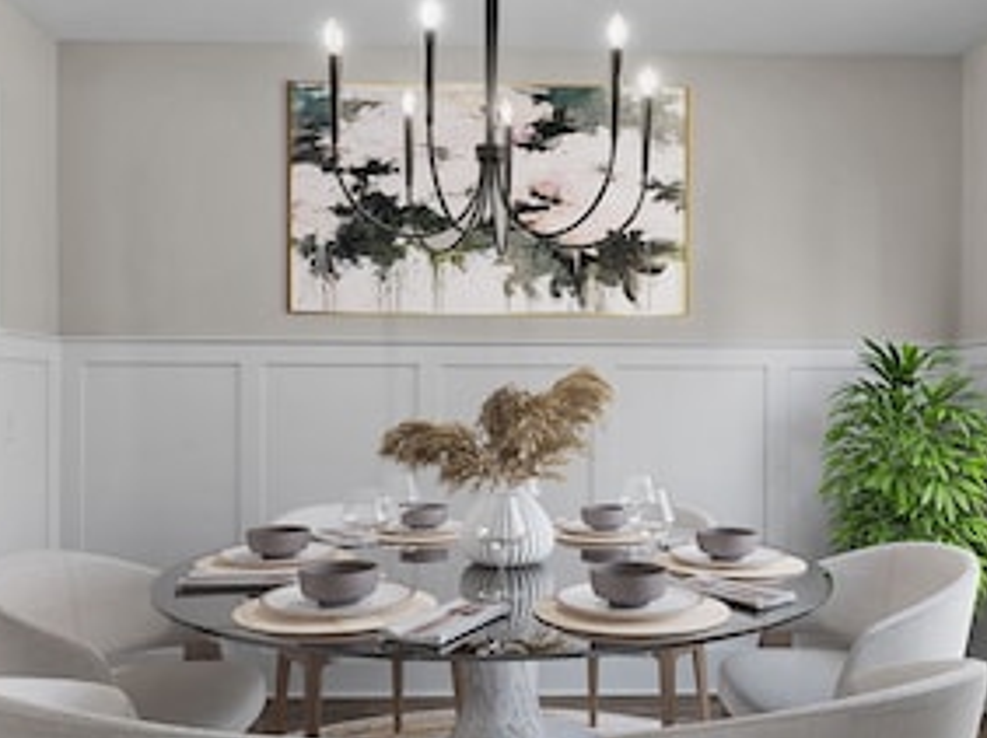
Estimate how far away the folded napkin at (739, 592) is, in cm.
215.2
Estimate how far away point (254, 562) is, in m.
2.477
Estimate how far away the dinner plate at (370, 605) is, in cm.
197.4
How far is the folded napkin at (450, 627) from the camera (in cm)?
186.5
